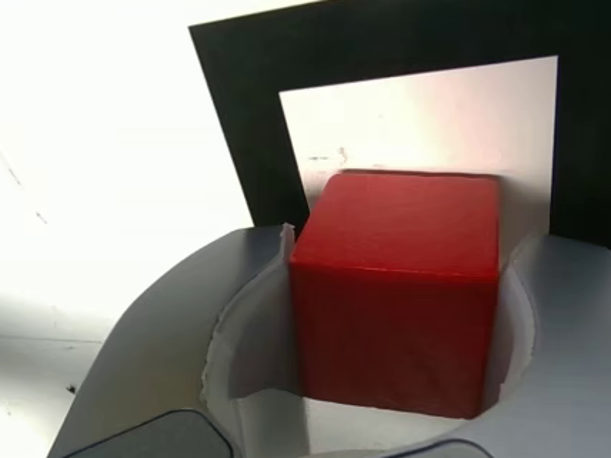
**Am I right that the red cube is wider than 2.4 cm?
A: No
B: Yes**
B

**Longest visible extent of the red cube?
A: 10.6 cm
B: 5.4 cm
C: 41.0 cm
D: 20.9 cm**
B

